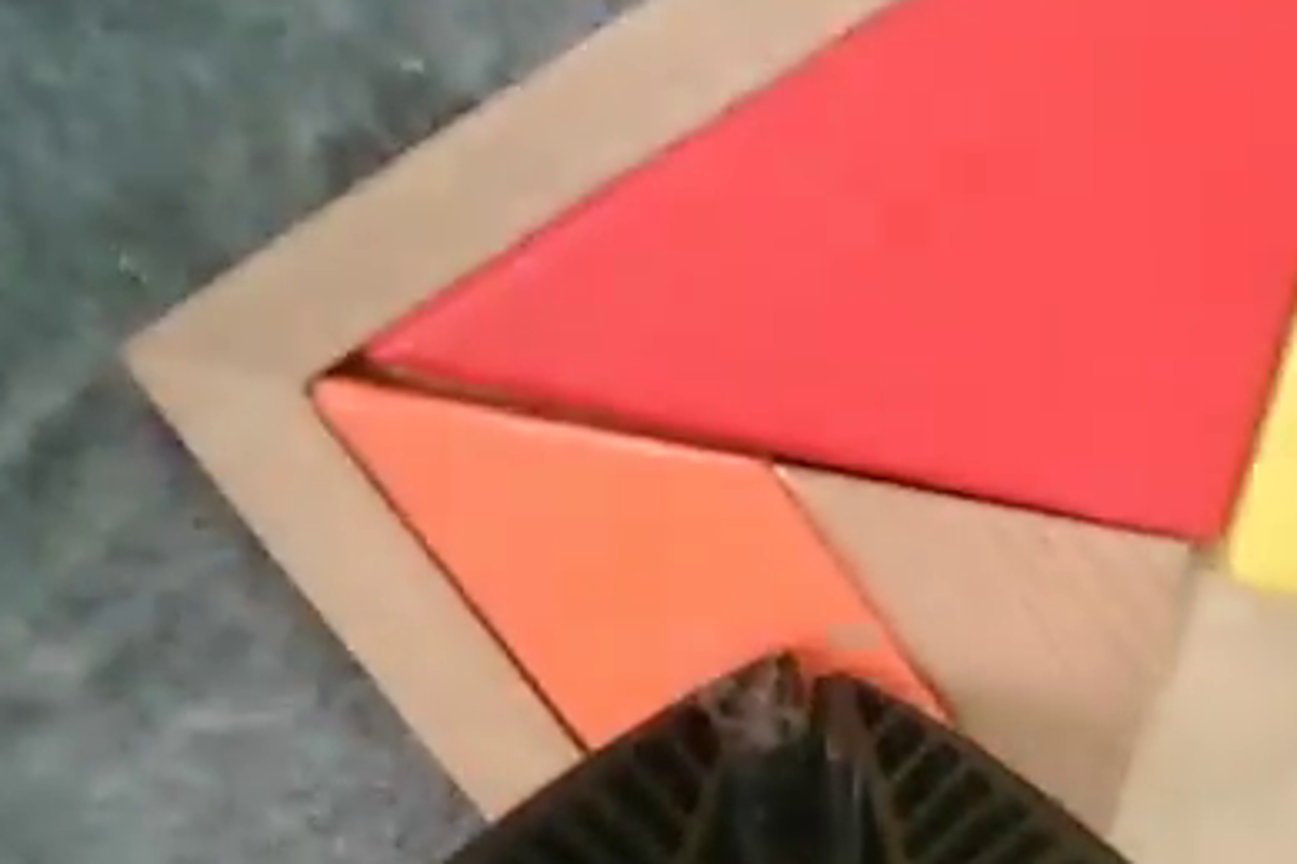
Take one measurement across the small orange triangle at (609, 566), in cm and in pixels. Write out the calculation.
True size ≈ 2.4 cm
Opposite edges: (507, 648), (745, 460)
Size in pixels = √((745 - 507)² + (648 - 460)²) = 303 px
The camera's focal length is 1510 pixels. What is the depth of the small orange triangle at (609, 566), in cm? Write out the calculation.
Distance = focal length · true size / size in pixels = 1510 · 2.4 / 303 = 12.0 cm
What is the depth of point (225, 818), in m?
0.132
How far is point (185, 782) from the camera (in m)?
0.131
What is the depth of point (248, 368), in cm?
11.5
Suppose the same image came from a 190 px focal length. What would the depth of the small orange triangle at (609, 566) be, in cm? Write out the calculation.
Distance = focal length · true size / size in pixels = 190 · 2.4 / 303 = 1.5 cm
